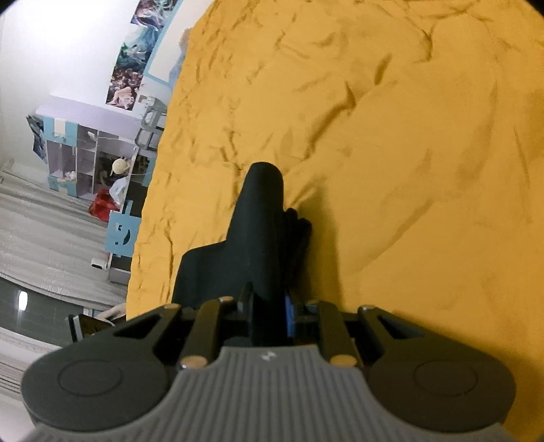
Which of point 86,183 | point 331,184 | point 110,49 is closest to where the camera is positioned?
point 331,184

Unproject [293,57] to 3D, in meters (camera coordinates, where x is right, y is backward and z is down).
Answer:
(0.035, -0.314, -0.252)

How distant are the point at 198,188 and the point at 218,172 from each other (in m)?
0.111

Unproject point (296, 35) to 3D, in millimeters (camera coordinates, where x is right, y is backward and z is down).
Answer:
(43, -321, -311)

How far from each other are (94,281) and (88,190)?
1.117 metres

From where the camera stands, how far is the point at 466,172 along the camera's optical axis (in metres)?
0.093

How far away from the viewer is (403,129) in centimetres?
13.7

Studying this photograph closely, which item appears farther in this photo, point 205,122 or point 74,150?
point 74,150

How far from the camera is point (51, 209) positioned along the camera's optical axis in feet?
7.196

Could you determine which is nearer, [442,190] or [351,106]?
[442,190]

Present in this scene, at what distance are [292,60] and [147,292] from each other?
0.750 metres

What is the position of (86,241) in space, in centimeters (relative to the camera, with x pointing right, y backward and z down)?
(-211.2, -238.2, 14.9)

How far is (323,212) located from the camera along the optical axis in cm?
18.6

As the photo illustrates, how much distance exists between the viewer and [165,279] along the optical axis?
2.014 feet

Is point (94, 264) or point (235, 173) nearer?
point (235, 173)

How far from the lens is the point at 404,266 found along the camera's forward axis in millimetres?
114

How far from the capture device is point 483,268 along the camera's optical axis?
0.075 m

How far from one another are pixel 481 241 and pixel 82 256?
3122 mm

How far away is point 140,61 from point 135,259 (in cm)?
161.5

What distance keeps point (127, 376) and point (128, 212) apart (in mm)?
2525

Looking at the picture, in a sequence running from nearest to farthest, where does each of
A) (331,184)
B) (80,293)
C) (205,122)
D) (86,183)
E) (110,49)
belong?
(331,184), (205,122), (110,49), (80,293), (86,183)

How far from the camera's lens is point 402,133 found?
13.7cm

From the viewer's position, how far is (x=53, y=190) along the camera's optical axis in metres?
2.262
